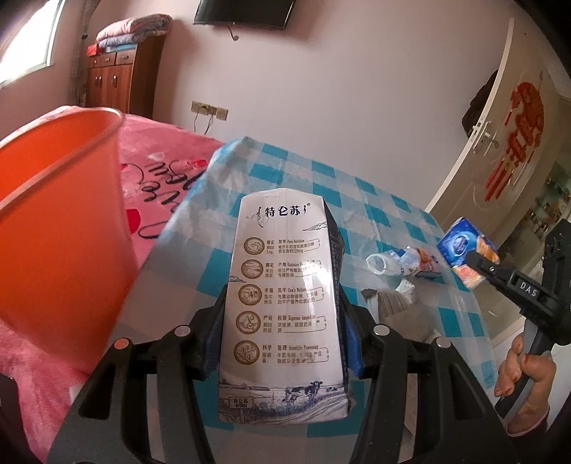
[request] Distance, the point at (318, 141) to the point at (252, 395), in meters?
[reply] Best guess: 1.526 meters.
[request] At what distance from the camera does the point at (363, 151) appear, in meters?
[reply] 1.361 meters, roughly.
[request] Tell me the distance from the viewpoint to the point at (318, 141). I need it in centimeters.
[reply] About 140.2 centimeters.
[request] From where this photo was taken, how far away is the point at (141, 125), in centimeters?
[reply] The camera is 59.6 centimeters from the point at (141, 125).
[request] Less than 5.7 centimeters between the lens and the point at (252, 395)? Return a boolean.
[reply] False
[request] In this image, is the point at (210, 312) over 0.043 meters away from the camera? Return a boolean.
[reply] True
